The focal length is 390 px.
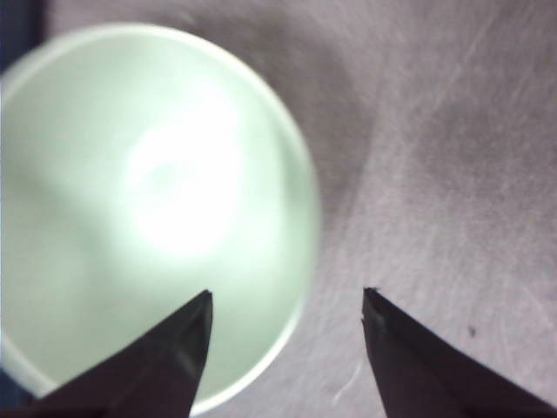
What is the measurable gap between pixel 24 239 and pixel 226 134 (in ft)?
0.317

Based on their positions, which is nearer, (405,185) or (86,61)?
(86,61)

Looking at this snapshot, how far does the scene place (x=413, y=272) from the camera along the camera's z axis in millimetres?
176

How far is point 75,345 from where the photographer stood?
16.4 centimetres

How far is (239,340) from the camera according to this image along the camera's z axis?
0.154 m

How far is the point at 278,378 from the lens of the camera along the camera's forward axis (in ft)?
0.621

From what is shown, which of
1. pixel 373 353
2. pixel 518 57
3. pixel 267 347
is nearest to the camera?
pixel 373 353

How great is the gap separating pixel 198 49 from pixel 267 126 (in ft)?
0.128

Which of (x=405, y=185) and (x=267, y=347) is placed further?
(x=405, y=185)

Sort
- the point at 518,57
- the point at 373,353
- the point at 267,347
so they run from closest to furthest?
1. the point at 373,353
2. the point at 267,347
3. the point at 518,57

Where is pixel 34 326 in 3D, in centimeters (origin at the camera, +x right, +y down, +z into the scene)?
(-10.1, 4.8, 15.9)

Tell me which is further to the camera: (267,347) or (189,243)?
(189,243)

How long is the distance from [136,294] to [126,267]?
0.014 metres

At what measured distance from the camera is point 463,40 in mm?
167

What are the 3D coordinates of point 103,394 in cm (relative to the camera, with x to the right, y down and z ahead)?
(-3.3, 3.3, 7.1)

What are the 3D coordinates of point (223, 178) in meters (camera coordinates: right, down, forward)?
(-0.030, -0.014, 0.187)

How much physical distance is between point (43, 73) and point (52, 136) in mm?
30

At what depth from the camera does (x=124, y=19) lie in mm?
189

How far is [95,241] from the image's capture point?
0.197 m

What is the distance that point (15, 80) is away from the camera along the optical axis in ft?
0.467

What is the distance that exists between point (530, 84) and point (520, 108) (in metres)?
0.011

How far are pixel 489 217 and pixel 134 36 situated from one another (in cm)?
15.7

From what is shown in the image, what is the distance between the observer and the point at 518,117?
16.5 cm
